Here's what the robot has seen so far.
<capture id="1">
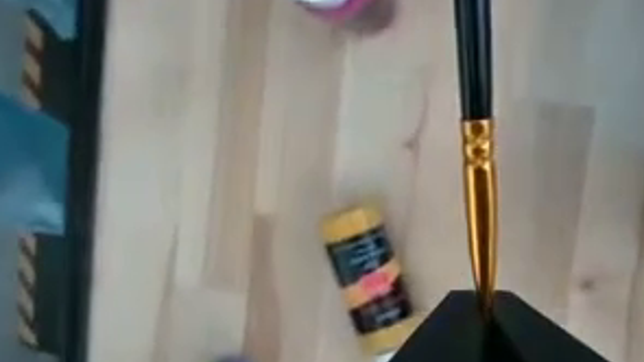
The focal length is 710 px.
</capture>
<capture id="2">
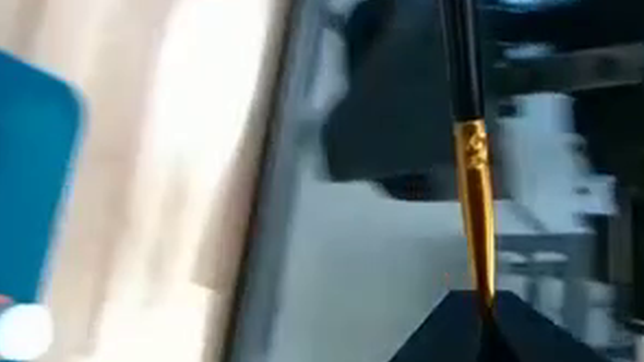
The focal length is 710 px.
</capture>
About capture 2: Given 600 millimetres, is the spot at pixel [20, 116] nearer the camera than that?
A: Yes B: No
A

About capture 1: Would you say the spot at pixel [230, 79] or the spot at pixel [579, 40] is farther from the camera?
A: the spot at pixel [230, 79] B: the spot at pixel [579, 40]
A

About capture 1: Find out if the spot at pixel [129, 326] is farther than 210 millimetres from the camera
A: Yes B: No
A

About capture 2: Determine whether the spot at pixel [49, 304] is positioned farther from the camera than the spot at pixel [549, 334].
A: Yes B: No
A

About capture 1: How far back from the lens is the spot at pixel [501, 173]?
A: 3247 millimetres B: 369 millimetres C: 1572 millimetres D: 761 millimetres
B

